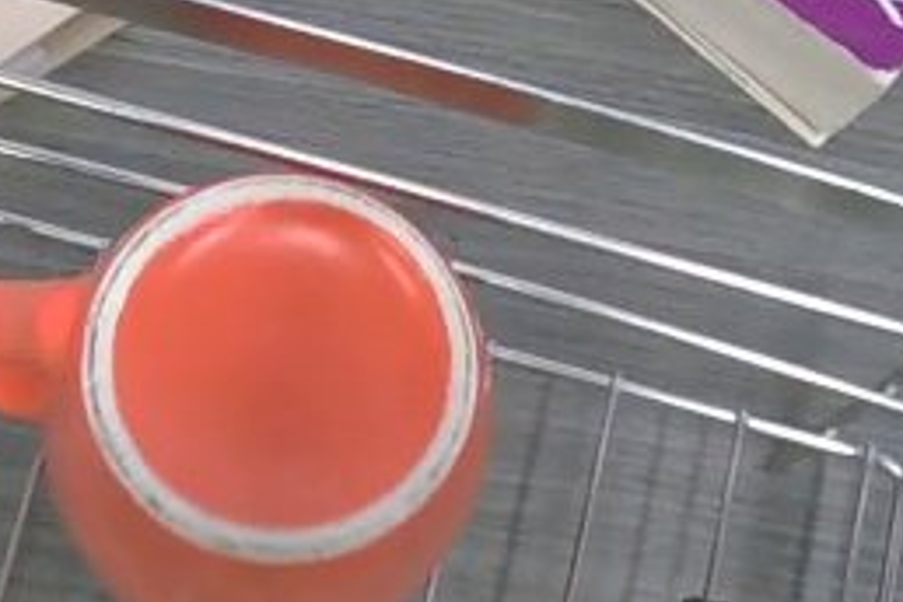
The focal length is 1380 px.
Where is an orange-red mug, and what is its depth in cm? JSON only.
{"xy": [257, 393], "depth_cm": 19.7}
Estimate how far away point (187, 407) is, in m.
0.196
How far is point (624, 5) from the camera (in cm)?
35.0
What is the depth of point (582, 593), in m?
0.327
